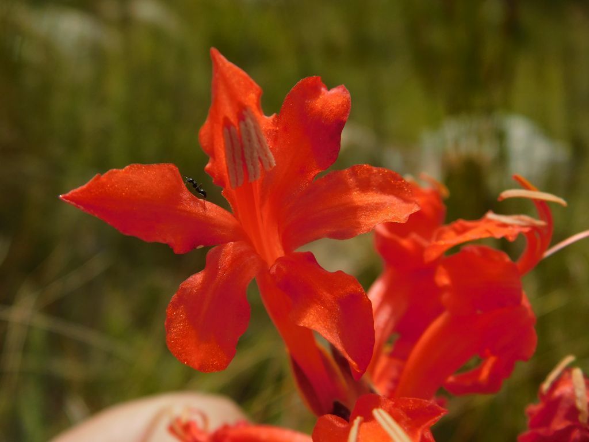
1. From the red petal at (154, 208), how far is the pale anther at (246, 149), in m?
~0.014 m
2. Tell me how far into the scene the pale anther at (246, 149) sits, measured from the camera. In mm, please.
~129 mm
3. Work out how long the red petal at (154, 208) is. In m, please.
~0.023 m
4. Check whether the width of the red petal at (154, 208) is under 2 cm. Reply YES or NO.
YES
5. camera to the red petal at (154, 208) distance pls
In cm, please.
~12.9 cm
